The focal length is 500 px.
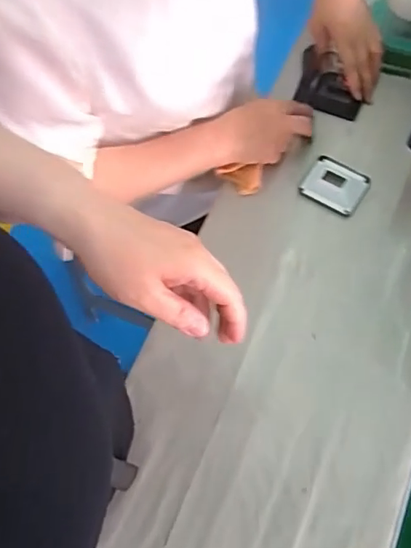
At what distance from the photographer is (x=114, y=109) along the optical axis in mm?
603

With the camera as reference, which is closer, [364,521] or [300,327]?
[364,521]

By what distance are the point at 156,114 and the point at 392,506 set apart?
0.50 m

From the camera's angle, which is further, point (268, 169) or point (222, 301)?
point (268, 169)

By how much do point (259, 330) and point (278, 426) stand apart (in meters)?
0.11

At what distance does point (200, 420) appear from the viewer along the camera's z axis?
56.2 cm

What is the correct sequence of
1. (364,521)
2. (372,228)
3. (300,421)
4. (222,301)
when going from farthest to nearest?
(372,228) → (300,421) → (364,521) → (222,301)

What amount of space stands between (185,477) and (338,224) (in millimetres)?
360

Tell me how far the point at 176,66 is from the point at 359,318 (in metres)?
0.35

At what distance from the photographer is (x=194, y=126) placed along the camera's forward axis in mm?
653

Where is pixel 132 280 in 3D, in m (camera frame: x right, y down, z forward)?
(-0.043, 0.005, 0.324)

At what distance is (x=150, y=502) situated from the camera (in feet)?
1.75

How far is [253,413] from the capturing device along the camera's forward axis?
558mm

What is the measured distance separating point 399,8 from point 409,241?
339 mm

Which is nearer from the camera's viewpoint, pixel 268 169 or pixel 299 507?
pixel 299 507

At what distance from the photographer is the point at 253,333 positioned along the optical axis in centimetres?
59.1

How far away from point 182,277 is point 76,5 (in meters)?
0.31

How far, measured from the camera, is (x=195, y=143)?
65.4 cm

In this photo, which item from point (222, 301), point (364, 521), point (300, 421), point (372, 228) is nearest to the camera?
point (222, 301)

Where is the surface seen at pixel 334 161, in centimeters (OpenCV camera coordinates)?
(18.1, -15.4, 68.2)

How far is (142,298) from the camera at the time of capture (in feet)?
1.08

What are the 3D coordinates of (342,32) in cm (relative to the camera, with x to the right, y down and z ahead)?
(18.7, -32.4, 67.3)

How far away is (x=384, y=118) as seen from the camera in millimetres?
709
